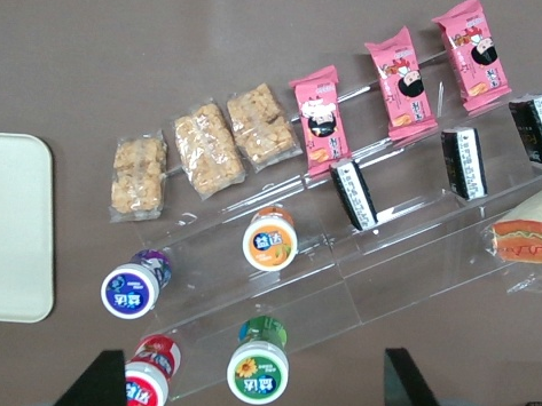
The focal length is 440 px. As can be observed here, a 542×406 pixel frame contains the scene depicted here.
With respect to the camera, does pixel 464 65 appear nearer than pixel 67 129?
Yes

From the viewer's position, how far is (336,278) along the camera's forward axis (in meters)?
0.621

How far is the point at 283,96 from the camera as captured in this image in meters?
0.591

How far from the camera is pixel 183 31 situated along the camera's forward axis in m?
0.587

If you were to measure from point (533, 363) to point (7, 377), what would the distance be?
77.3cm

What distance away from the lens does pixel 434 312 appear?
62.4cm

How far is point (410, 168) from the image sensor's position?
595 millimetres

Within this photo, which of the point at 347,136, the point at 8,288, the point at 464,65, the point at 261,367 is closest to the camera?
the point at 261,367

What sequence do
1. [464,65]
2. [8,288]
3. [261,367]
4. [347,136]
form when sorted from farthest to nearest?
[8,288], [347,136], [464,65], [261,367]

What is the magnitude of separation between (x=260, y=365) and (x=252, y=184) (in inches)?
10.57

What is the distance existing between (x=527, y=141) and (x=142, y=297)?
449 mm

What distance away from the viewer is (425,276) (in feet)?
2.018

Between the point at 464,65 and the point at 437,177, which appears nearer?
the point at 464,65

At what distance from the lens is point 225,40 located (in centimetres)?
58.6

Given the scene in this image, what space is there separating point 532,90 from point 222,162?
16.67 inches

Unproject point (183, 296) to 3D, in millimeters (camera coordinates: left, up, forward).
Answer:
(123, -134, 634)

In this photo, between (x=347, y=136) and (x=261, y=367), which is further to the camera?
(x=347, y=136)

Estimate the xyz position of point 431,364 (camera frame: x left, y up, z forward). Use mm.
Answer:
(-234, -236, 635)

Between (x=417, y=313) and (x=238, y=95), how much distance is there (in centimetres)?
39.5

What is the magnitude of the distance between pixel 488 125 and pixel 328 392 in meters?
0.444

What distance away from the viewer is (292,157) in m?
0.593

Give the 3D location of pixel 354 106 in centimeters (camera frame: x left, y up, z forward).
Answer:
(-11.2, 12.9, 58.6)

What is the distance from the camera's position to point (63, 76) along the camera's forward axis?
600 millimetres
